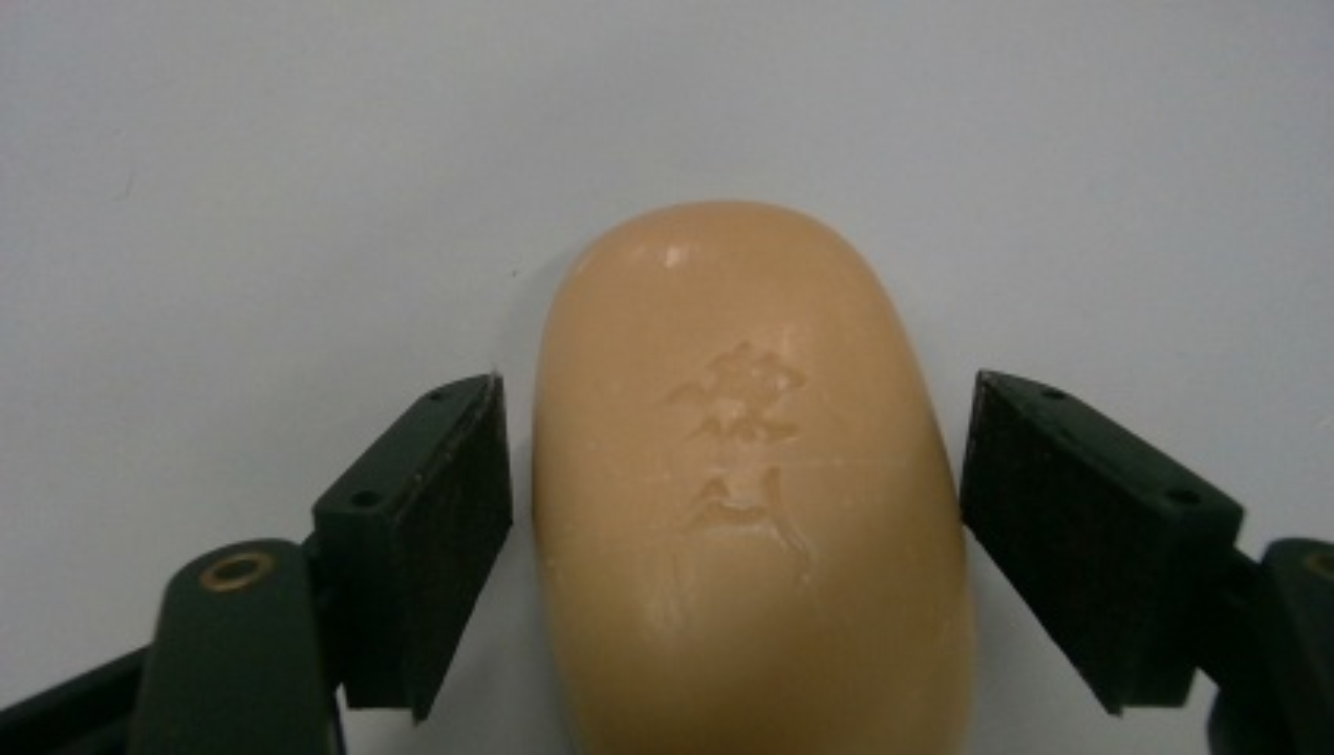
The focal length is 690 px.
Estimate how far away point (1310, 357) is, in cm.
12.0
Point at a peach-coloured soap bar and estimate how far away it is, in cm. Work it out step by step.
Pixel: (747, 511)
Edges: (536, 478), (948, 478)
Span in pixels = 948 - 536 = 412 px
Physical span: about 5.4 cm
Distance = focal length * physical span / span in pixels = 690 * 5.4 / 412 = 9.0 cm
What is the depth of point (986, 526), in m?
0.089
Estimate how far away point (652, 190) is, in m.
0.133
